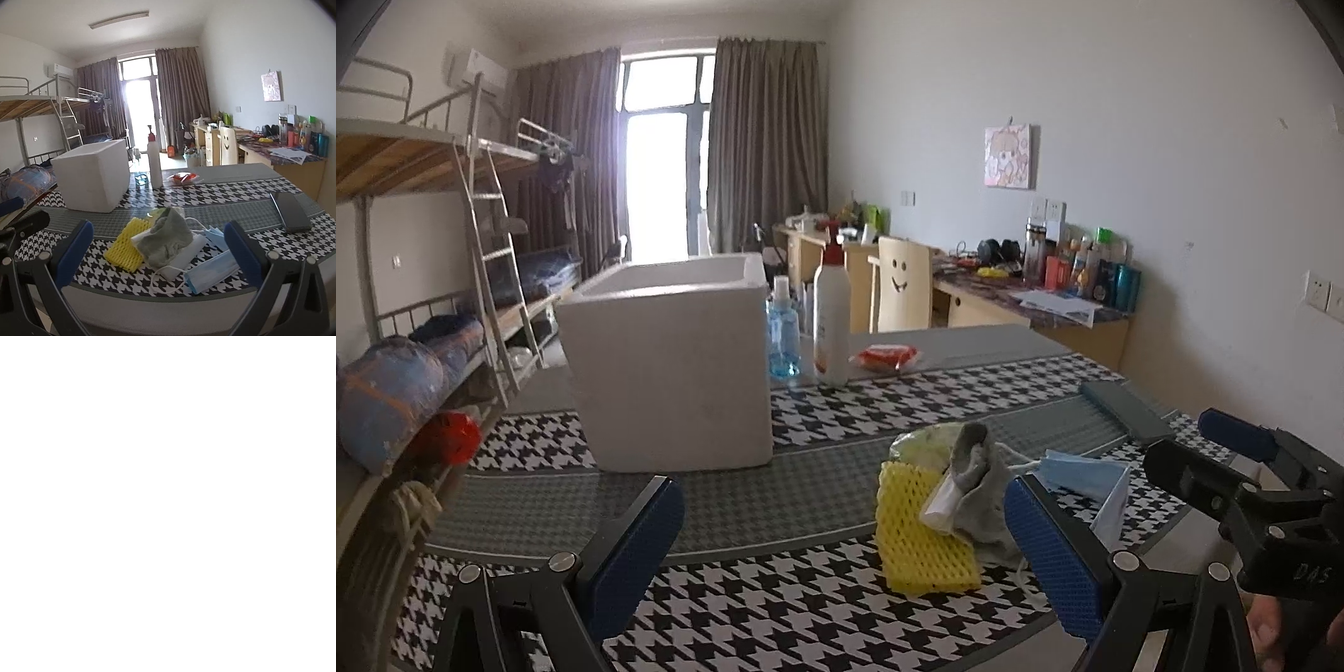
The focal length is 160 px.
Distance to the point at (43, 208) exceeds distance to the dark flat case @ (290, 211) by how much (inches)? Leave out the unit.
5
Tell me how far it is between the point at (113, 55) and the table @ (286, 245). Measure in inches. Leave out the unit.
180
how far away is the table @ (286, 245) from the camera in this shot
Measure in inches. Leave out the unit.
8
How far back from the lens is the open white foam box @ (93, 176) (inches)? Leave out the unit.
14
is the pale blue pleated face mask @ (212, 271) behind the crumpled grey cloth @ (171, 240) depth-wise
no
